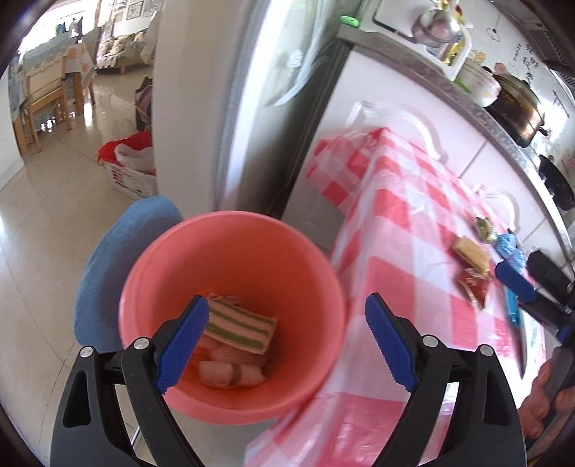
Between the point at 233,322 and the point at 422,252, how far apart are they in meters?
0.28

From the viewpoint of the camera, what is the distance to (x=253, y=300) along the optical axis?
0.38 meters

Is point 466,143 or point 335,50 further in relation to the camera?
point 335,50

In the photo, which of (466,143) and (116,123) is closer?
(466,143)

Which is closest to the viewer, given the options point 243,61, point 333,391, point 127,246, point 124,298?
point 333,391

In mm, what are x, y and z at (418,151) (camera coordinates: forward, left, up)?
(431, -306, 204)

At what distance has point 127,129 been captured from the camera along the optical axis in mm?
956

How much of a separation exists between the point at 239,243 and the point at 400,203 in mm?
209

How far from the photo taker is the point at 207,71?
0.733 feet

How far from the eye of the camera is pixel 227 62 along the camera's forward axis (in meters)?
0.20

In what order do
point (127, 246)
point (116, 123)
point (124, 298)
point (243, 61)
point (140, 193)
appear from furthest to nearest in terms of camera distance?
1. point (116, 123)
2. point (140, 193)
3. point (127, 246)
4. point (243, 61)
5. point (124, 298)

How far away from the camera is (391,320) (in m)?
0.08

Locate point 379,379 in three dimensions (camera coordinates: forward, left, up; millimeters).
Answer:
(116, -60, -94)

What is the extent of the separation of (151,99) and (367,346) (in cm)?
119.2

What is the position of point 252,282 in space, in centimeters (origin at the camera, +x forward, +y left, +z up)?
(33.8, 5.7, -7.0)

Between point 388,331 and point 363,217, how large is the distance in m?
0.21

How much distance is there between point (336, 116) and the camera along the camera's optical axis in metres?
0.49

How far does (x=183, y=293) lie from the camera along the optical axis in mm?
270

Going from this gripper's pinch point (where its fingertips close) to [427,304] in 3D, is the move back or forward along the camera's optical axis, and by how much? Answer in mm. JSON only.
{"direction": "forward", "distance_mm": 35}

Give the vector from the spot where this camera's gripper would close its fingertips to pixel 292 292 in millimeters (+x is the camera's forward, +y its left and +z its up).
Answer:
(174, -5, -42)

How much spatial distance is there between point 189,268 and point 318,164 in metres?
0.43

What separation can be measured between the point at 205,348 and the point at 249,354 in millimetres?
70

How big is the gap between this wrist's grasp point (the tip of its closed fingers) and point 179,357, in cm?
7.5

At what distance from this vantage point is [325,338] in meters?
0.21

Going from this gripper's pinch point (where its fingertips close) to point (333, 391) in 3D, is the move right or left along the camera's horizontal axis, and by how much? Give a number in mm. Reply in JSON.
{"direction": "right", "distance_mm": 28}

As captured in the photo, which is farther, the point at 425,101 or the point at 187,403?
the point at 425,101

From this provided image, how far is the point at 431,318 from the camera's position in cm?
15.7
